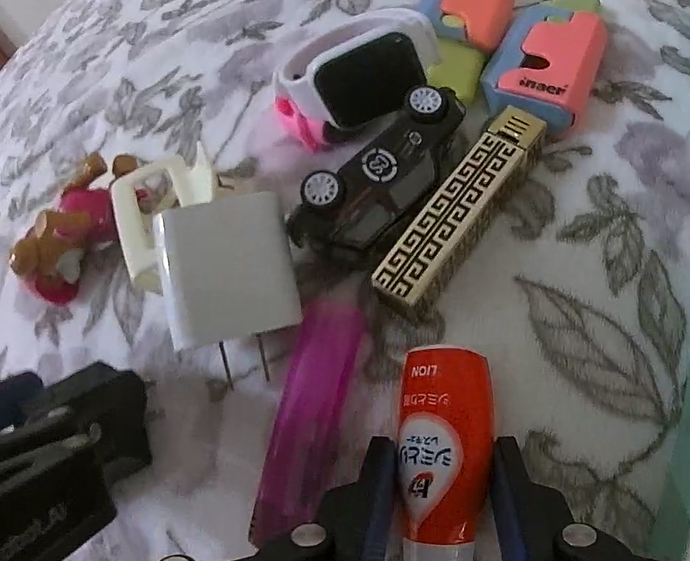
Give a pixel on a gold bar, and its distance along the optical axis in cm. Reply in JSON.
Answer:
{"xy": [459, 220], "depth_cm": 12.7}

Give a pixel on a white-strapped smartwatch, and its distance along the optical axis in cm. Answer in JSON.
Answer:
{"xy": [355, 72], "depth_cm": 14.3}

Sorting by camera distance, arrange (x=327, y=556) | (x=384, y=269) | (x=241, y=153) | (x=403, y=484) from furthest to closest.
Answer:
(x=241, y=153)
(x=384, y=269)
(x=403, y=484)
(x=327, y=556)

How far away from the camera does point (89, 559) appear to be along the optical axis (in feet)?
0.462

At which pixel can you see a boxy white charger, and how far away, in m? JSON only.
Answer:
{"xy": [225, 271], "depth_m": 0.128}

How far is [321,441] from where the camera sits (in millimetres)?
125

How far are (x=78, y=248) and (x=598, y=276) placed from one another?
0.705 feet

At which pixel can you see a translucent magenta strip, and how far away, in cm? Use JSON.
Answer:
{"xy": [312, 402], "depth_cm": 12.9}

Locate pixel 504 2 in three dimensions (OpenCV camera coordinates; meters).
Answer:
(0.066, -0.132, 0.171)

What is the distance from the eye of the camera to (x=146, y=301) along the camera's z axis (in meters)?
0.178

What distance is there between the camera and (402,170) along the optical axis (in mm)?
132

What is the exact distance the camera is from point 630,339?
0.115 metres

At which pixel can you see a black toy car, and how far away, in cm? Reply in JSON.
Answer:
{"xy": [386, 176], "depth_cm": 13.2}

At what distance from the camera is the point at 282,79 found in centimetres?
15.8

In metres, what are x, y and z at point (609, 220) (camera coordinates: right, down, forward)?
(0.088, -0.023, 0.132)

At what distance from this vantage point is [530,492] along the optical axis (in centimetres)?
8.2

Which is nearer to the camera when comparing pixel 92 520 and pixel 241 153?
pixel 92 520

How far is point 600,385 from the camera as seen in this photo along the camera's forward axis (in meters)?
0.113

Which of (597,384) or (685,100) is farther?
(685,100)

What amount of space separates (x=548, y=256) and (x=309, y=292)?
0.080 meters

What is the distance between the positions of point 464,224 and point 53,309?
0.205m

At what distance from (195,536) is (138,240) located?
10.5 cm

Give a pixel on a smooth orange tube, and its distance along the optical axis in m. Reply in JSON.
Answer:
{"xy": [443, 450], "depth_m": 0.101}
